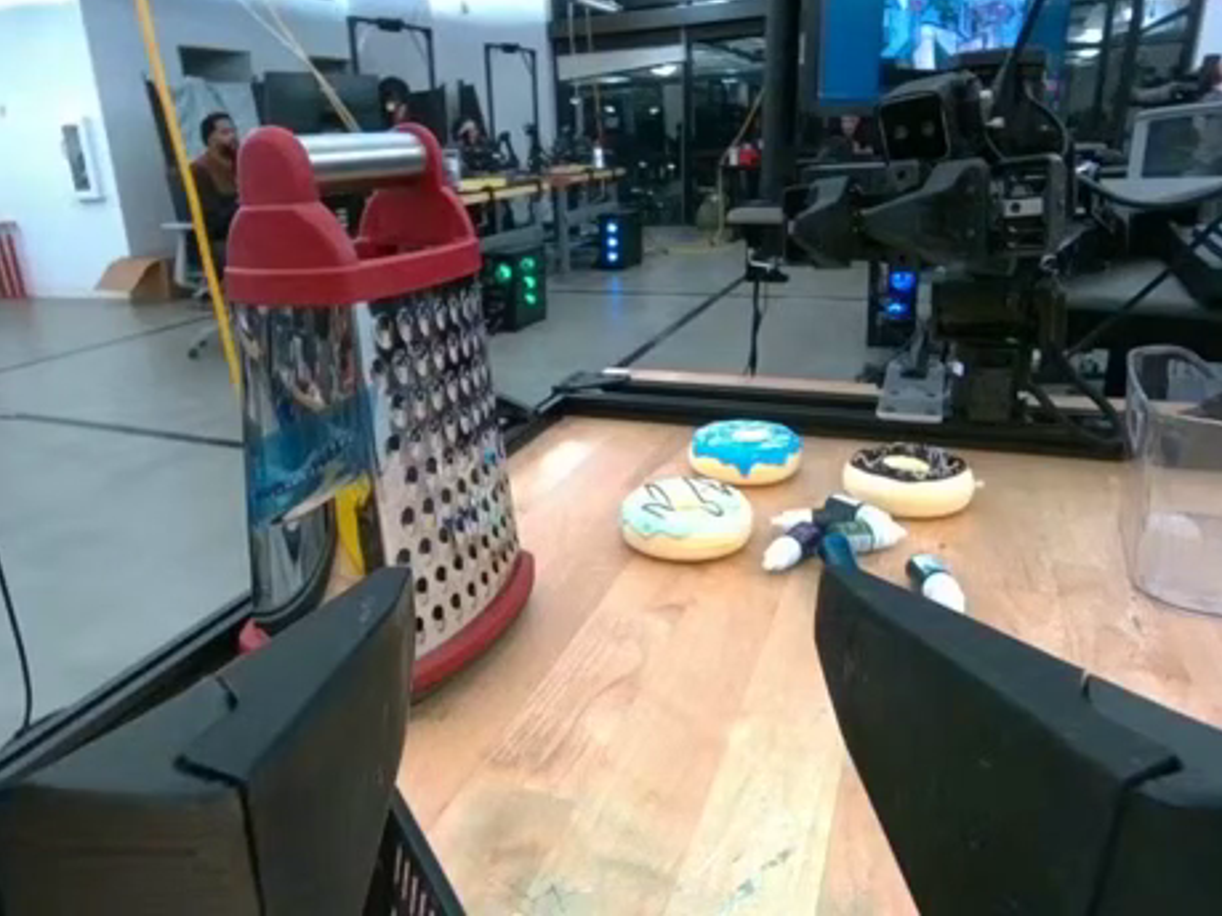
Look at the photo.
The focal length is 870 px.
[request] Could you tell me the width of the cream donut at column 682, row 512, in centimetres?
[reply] 8.0 cm or so.
